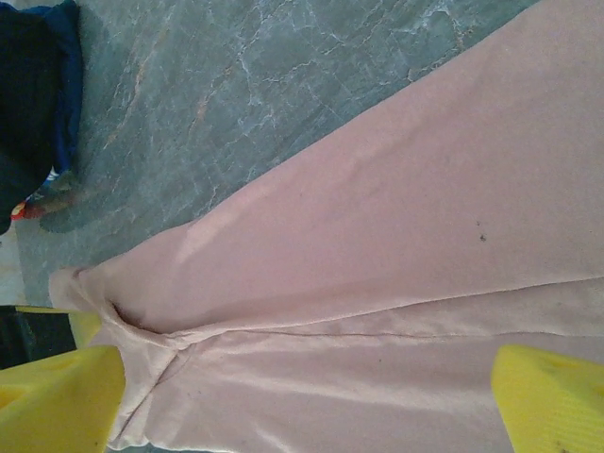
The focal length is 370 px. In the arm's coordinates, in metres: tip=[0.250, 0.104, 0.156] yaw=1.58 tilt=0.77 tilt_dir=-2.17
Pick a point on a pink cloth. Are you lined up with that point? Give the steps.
Pink cloth: at (332, 313)
Spot straight below the gripper: (463, 278)
Offset right in the image ≈ -0.084 m
Offset up in the image ≈ -0.034 m
Image right, in the arm's axes = (cos(yaw), sin(yaw)) = (cos(1.58), sin(1.58)) = (-0.009, 1.000)
Image up, in the arm's axes = (-sin(yaw), cos(yaw)) = (-1.000, -0.009)
Move = offset right × image right + offset up × image up = -0.084 × (-0.009, 1.000) + (-0.034) × (-1.000, -0.009) = (0.035, -0.084) m
Goal = tip + move = (0.250, 0.104) + (0.035, -0.084) = (0.285, 0.020) m
Distance to move = √(0.035² + (-0.084)²) = 0.091 m
Lined up (within 0.02 m)? 0.091 ≥ 0.02, so no
